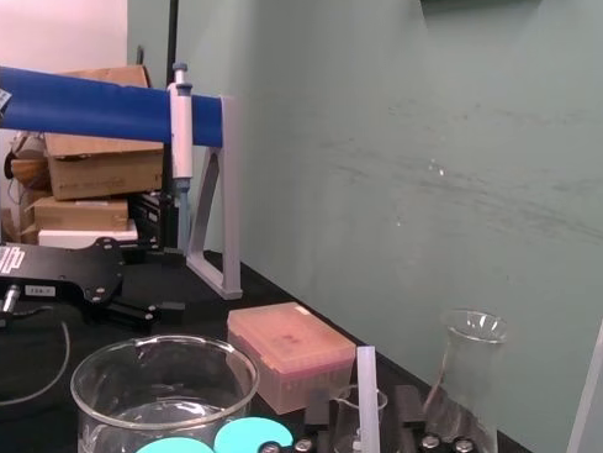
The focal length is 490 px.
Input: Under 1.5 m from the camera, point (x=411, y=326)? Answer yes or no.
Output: Yes.
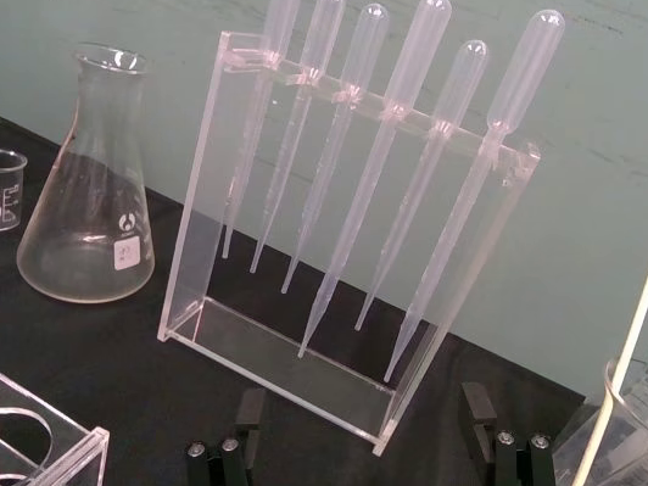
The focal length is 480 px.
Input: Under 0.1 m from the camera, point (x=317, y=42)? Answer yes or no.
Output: No.
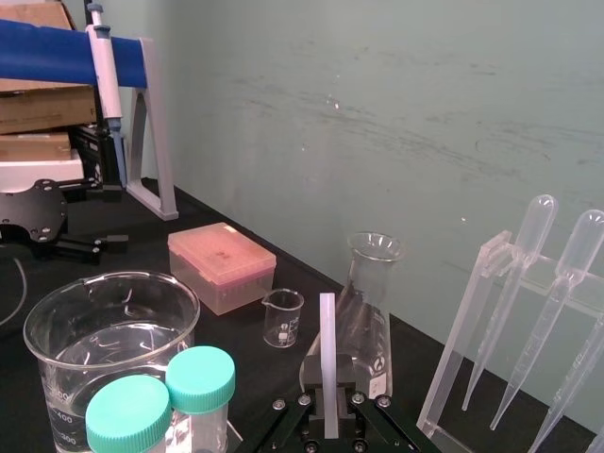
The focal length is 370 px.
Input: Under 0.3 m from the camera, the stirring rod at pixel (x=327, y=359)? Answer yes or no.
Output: Yes.
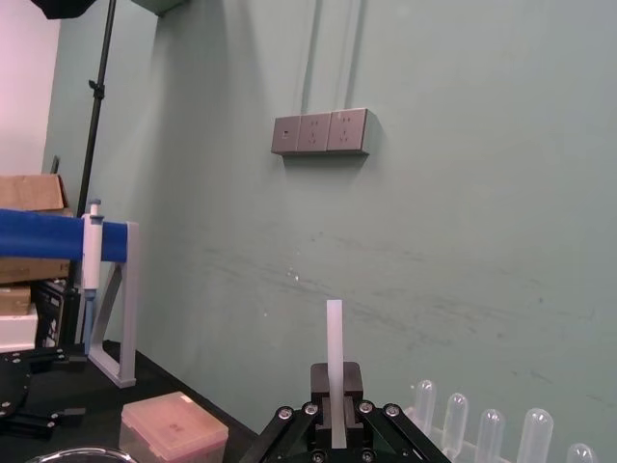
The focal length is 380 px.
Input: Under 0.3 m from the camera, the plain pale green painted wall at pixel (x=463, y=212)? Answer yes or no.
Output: No.
